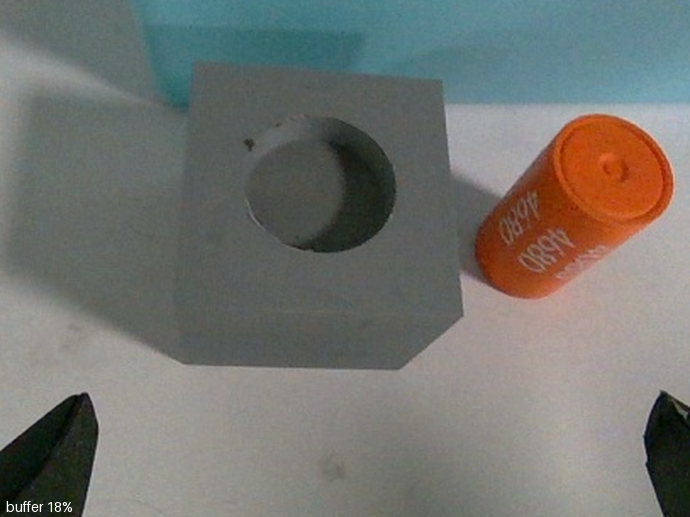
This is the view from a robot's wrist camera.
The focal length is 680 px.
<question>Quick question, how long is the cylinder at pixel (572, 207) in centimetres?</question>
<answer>About 8.5cm.</answer>
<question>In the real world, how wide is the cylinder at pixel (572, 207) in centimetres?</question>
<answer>About 4.3cm.</answer>
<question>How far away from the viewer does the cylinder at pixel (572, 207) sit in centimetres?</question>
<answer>About 23.2cm.</answer>
